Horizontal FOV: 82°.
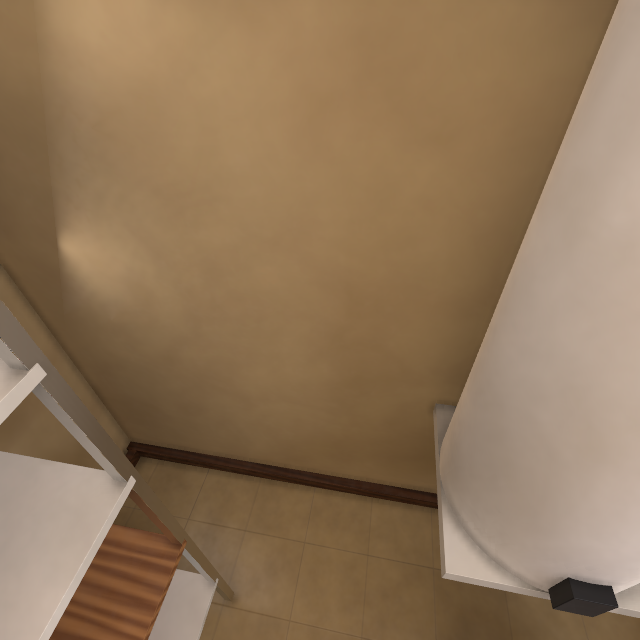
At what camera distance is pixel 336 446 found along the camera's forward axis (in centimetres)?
187.0

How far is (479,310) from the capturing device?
1.137 meters

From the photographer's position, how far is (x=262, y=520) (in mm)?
2012

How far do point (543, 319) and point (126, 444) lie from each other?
239.1cm

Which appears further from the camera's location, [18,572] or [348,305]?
[348,305]

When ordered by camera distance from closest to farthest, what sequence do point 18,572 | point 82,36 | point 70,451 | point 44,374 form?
point 44,374, point 18,572, point 82,36, point 70,451

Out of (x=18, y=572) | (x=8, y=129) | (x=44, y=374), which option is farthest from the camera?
(x=8, y=129)

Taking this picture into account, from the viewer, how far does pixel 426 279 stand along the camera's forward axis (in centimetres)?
109.6

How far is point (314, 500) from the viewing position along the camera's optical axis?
82.02 inches

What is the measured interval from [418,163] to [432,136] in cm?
6.5

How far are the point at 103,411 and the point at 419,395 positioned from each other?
171.1cm

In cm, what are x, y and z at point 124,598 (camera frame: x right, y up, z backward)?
(-57.3, -81.7, -107.1)

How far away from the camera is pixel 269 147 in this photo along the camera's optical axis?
3.012 ft

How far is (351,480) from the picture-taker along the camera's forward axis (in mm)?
2082

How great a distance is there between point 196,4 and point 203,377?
132.1cm

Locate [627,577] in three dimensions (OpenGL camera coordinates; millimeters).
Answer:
(720, -603, -856)

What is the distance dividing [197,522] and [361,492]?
92.2cm

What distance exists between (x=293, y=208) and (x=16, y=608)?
1043mm

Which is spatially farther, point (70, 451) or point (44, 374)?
point (70, 451)

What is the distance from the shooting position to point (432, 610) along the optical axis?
1.707 metres

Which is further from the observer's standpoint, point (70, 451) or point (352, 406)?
point (70, 451)

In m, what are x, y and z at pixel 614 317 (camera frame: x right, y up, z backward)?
(0.431, 0.004, -0.535)

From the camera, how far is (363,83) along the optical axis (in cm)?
79.0
